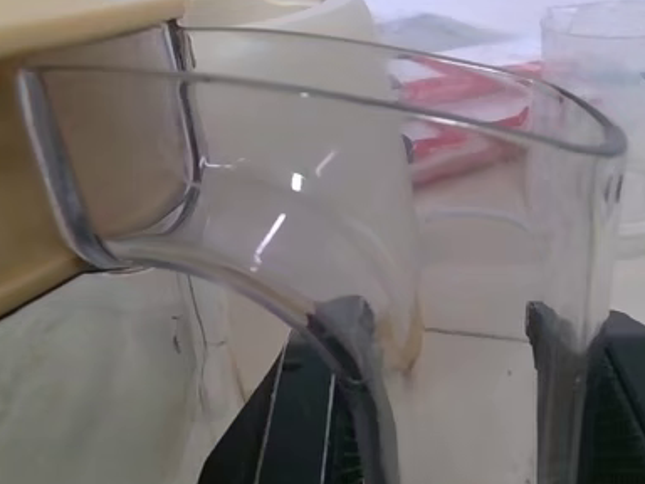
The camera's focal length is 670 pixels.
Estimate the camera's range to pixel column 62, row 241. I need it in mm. Pixel column 62, row 241 is at a depth of 74mm.
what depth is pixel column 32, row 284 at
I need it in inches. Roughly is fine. From the lens, pixel column 32, row 284 is about 3in away.
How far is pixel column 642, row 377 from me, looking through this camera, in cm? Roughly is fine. Pixel column 642, row 377 has a depth from the camera of 7cm.
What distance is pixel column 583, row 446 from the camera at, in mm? Along the camera's viewing axis, pixel column 583, row 446 is 74mm out.
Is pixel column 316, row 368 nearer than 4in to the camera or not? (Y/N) Y
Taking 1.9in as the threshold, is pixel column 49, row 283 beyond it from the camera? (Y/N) Y
